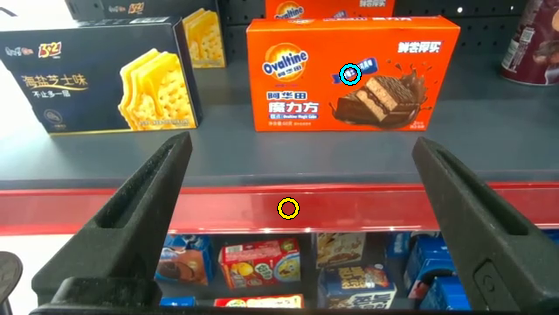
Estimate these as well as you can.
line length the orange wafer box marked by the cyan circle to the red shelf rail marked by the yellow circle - 13.1 centimetres
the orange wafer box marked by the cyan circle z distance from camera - 25.5 centimetres
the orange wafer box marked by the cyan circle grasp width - 10.2 centimetres
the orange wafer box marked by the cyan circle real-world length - 17.2 centimetres
